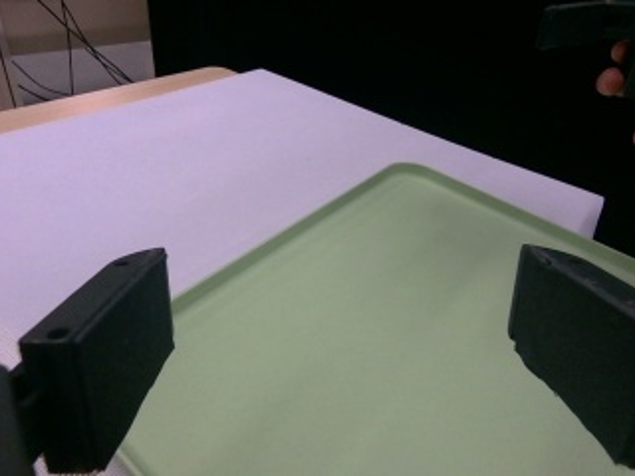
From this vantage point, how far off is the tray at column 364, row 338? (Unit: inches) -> 11 in
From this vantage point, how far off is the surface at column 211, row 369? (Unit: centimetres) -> 24 cm
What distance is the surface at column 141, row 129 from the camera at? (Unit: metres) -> 0.46 m
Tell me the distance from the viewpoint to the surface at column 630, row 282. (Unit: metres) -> 0.37 m
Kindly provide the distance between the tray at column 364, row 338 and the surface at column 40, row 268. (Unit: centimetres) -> 22 cm
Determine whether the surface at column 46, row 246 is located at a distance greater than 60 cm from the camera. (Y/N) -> N
